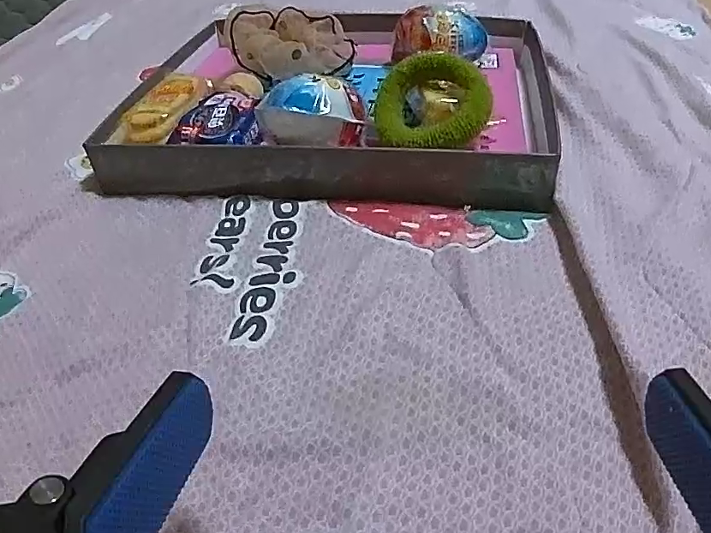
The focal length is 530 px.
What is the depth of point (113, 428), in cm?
16.8
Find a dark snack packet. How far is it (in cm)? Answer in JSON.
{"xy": [217, 122], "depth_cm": 32.0}
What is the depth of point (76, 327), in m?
0.210
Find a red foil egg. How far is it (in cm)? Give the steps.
Position in the image: (442, 34)
Edges: (394, 34), (487, 32)
Apparent size = √((487 - 394)² + (34 - 32)²) = 93 px
Physical size ≈ 7.5 cm
Depth = focal length · physical size / apparent size = 530 · 7.5 / 93 = 42.7 cm
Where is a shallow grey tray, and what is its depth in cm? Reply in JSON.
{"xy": [318, 171], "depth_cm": 29.3}
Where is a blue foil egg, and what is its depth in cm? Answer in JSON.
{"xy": [309, 111], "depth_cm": 28.3}
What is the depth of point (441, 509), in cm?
15.0
